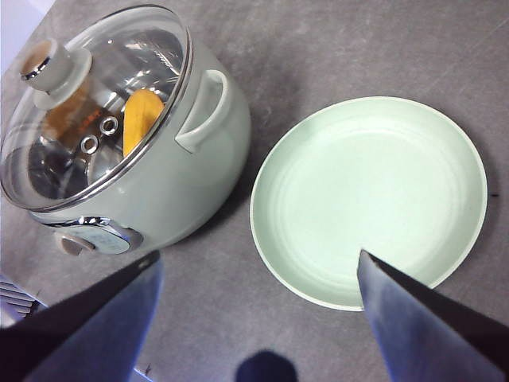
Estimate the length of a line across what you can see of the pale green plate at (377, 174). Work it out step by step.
True size ≈ 19.6 cm
Opposite edges: (253, 237), (482, 165)
Size in the image = √((482 - 253)² + (237 - 165)²) = 240 px
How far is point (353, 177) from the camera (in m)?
0.340
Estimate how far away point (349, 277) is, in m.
0.120
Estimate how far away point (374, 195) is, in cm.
32.4
